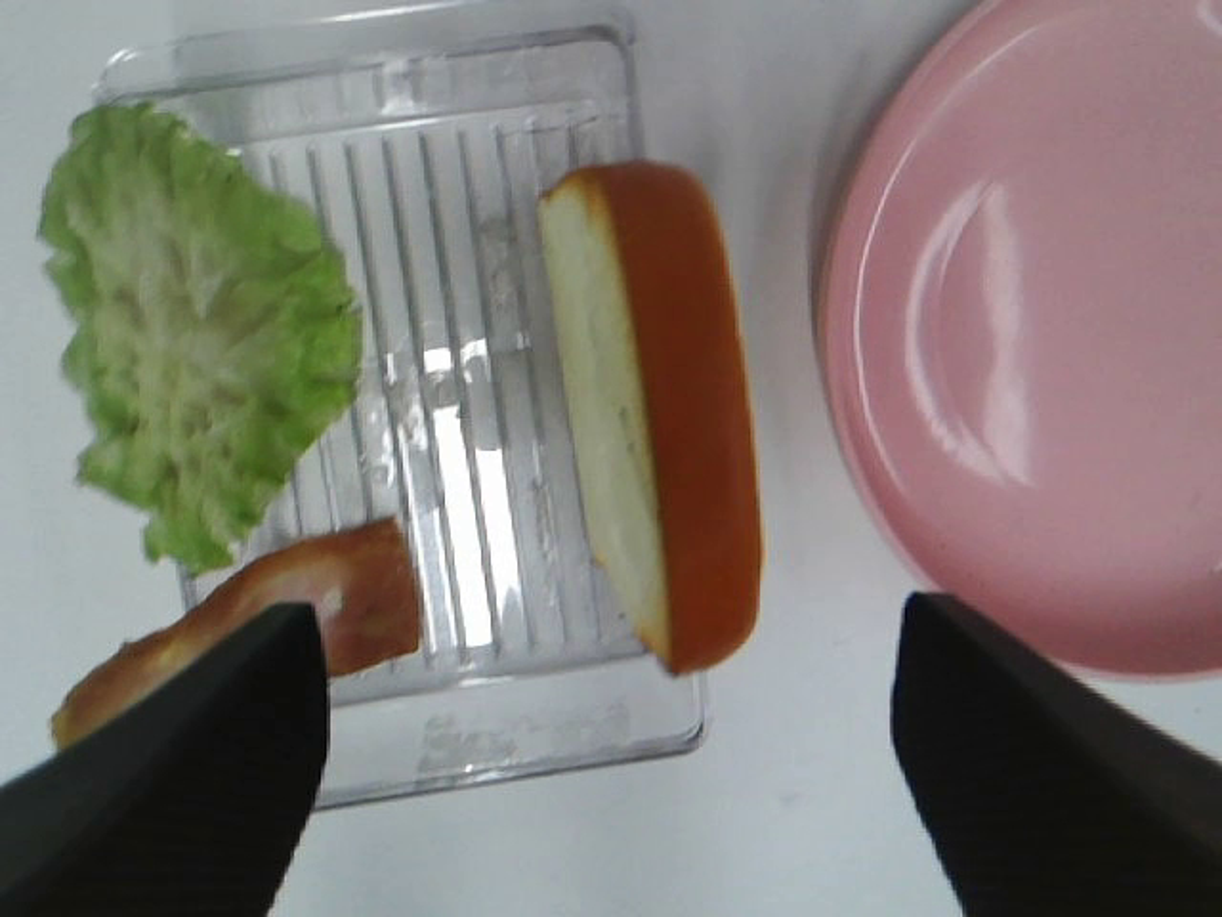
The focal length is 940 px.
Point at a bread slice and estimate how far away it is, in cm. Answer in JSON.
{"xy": [642, 291], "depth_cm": 15.6}
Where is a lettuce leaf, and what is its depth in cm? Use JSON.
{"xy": [214, 352], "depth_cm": 26.2}
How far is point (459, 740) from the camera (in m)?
0.305
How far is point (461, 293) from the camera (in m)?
0.287
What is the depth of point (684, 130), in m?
0.285
